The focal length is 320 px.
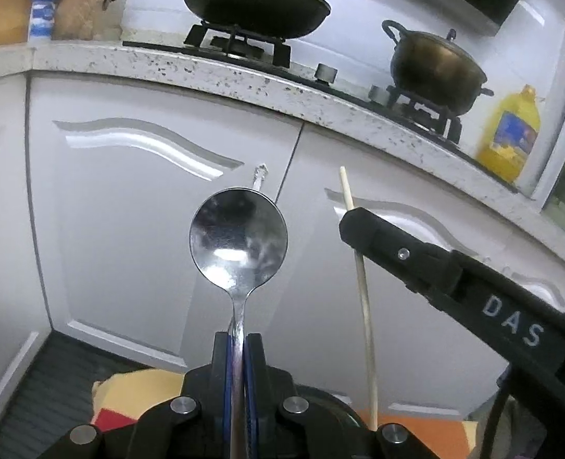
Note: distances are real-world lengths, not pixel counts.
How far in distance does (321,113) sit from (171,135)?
0.707ft

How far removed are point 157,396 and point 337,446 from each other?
25.0 centimetres

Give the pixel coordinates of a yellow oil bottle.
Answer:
[508, 136]

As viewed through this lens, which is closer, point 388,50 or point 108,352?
point 108,352

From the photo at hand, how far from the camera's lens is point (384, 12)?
798mm

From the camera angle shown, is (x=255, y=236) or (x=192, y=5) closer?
(x=255, y=236)

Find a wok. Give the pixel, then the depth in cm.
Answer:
(255, 0), 48.9 cm

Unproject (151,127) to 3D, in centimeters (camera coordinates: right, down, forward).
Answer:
(-18.6, -15.6, 43.0)

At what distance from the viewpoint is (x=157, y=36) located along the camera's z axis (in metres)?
0.817

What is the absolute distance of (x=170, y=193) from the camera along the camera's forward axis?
485 mm

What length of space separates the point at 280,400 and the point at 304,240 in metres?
0.447

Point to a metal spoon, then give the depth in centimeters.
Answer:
[238, 245], 12.7 centimeters

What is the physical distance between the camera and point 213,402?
0.079 metres

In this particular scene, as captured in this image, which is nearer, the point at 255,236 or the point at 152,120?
the point at 255,236

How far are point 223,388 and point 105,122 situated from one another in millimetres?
472

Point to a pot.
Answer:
(438, 68)

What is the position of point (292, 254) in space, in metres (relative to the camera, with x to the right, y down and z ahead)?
(0.018, 0.041, 0.540)

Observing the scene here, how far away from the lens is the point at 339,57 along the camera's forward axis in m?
0.882

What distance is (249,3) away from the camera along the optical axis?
1.633 ft

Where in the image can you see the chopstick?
(362,292)

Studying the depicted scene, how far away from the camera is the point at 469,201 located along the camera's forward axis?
1.563ft

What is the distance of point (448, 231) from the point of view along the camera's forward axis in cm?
51.0
